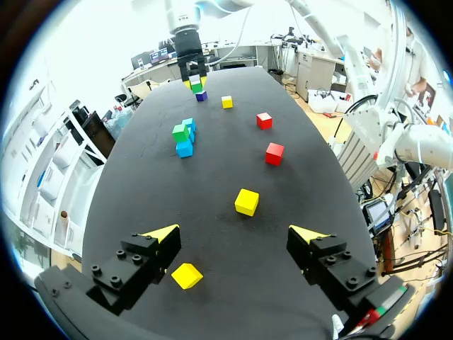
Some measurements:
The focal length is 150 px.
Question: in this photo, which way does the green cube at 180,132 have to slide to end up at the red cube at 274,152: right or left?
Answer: Right.

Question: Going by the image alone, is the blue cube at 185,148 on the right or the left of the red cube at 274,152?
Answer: Left.

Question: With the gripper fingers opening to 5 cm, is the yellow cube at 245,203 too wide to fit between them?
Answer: No.

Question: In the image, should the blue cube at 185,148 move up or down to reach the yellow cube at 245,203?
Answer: Down.

